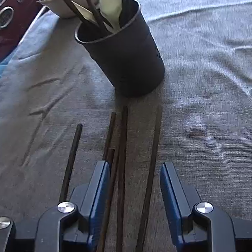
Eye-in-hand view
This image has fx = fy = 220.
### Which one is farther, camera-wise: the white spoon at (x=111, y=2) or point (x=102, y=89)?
In terms of distance to the camera, between the white spoon at (x=111, y=2) and point (x=102, y=89) the larger belongs to point (x=102, y=89).

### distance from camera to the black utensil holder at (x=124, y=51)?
The black utensil holder at (x=124, y=51) lies at roughly 8.5 inches from the camera.

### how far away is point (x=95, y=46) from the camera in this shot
From the lens, point (x=95, y=46) is about 8.2 inches away.

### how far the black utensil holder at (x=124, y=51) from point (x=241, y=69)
Measured point to point, the black utensil holder at (x=124, y=51) and point (x=241, y=69) are 5.7 inches apart.

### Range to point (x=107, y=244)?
In camera coordinates, point (x=107, y=244) has a depth of 8.1 inches.

